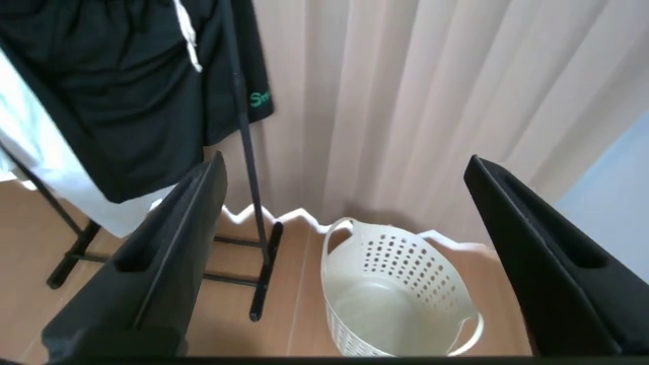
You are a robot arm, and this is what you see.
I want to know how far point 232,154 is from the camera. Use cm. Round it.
About 120 centimeters.
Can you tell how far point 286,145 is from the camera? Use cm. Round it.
About 112 centimeters from the camera.
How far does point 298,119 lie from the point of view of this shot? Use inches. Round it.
About 40 inches from the camera.
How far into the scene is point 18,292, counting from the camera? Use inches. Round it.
Close to 46 inches.
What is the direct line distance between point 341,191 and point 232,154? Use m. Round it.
About 0.43 meters.
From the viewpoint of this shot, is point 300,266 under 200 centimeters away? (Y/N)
Y
